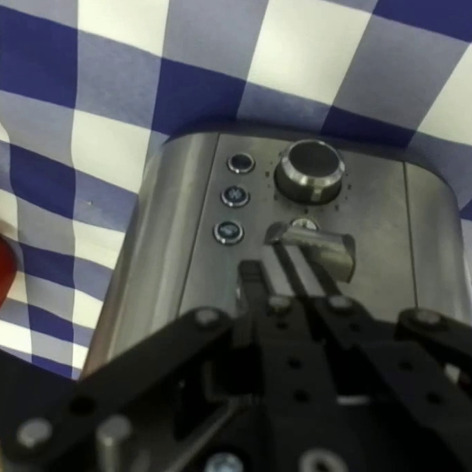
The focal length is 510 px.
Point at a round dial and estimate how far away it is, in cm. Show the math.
Position in the image: (312, 169)
Opposite edges: (277, 165), (342, 178)
Apparent size = sqrt((342 - 277)^2 + (178 - 165)^2) = 66 px
Actual size: about 2.7 cm
Depth = focal length * actual size / apparent size = 510 * 2.7 / 66 = 20.9 cm
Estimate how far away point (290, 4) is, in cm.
20.2
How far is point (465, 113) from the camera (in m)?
0.22
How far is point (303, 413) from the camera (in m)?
0.08
